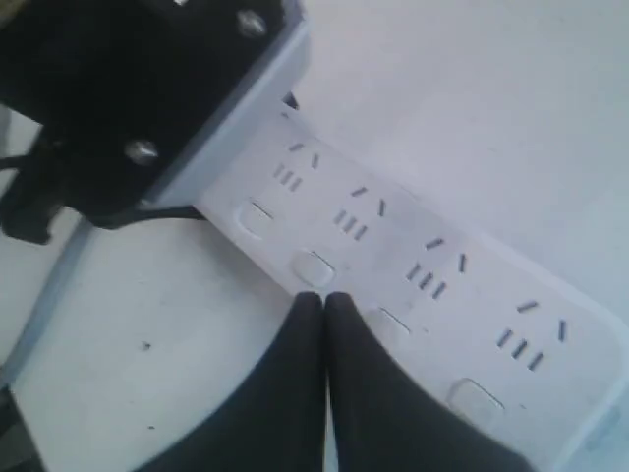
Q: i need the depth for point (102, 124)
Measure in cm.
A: 13.7 centimeters
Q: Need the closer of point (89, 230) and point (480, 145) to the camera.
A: point (480, 145)
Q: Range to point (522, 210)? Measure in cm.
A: 23.0 centimeters
